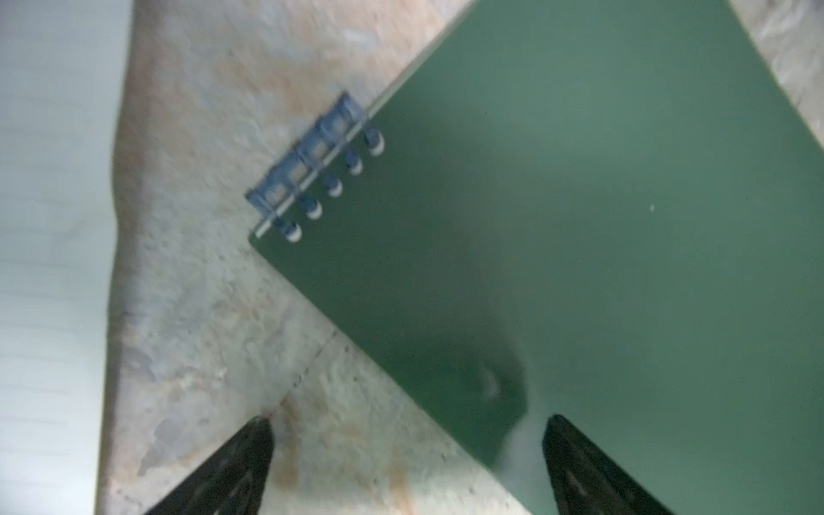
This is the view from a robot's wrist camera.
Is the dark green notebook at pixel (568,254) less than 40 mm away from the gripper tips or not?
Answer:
nope
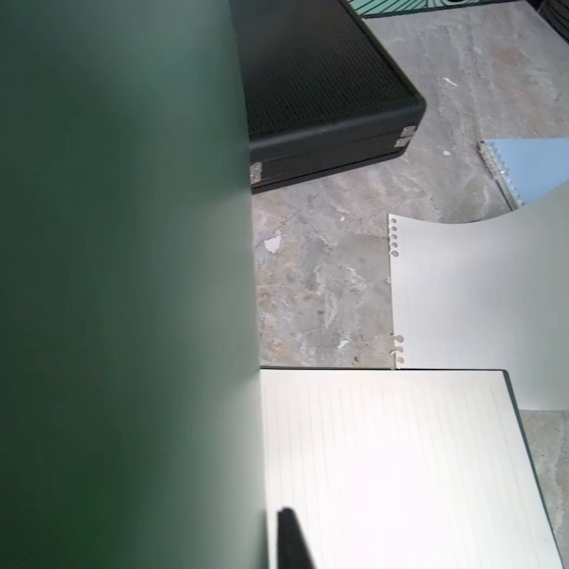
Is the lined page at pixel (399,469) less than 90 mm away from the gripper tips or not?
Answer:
nope
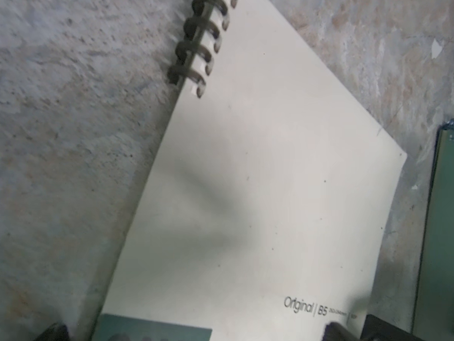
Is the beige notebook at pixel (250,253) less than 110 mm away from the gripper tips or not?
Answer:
yep
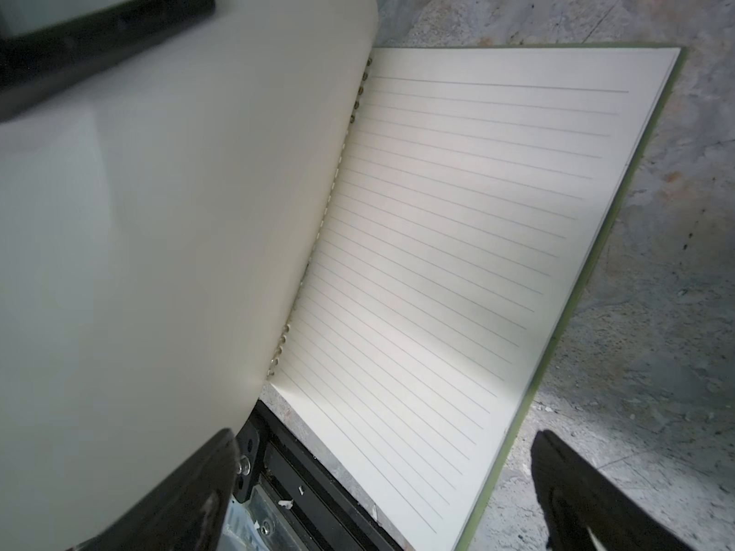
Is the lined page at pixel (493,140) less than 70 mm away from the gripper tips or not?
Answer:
nope
